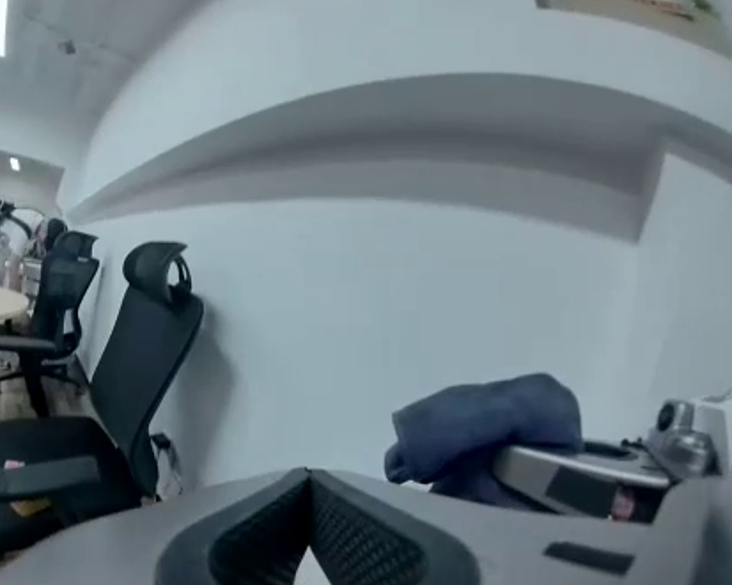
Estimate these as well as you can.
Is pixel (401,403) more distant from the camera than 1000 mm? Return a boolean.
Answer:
False
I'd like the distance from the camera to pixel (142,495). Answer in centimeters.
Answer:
I'd estimate 45.0 cm.
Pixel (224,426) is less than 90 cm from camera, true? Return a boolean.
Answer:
True
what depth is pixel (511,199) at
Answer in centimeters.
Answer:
49.5 cm, roughly.
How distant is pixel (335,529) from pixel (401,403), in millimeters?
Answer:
About 456 mm apart.
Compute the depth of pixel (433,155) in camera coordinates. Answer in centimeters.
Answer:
That's 57.0 cm.
